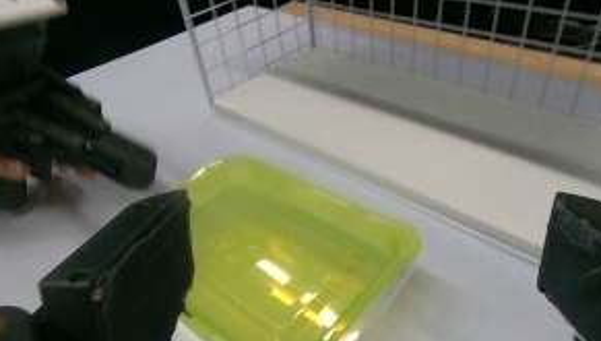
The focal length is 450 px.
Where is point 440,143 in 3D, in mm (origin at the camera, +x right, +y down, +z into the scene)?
(112, -21, 353)

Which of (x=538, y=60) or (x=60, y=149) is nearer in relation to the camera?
(x=60, y=149)

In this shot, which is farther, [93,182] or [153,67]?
[153,67]

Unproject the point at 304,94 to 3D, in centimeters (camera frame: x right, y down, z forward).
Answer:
(0.5, -7.4, 44.4)

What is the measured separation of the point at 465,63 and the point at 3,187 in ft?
1.394

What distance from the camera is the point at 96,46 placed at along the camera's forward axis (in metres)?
0.841

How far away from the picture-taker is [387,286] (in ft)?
0.726

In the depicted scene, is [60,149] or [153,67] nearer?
[60,149]

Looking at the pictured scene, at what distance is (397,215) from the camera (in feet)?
1.032

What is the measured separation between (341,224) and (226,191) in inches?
3.33

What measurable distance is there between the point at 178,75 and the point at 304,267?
345mm

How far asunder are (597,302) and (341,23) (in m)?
0.549

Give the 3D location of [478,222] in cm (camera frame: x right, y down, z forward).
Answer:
(11.5, 3.4, 28.5)

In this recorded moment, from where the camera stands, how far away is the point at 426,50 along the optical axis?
1.632 ft

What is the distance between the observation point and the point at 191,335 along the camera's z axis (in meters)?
0.256

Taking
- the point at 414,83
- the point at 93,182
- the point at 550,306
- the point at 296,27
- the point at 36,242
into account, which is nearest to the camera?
the point at 550,306

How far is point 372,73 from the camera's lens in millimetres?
462

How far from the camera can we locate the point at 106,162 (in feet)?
0.956

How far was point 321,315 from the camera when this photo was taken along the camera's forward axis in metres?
0.255

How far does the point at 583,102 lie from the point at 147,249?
0.422m

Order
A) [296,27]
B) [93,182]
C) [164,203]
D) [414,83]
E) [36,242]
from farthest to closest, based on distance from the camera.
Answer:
[296,27]
[414,83]
[93,182]
[36,242]
[164,203]

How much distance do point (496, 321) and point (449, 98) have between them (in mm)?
226

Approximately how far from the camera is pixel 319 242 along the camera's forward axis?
0.290 metres
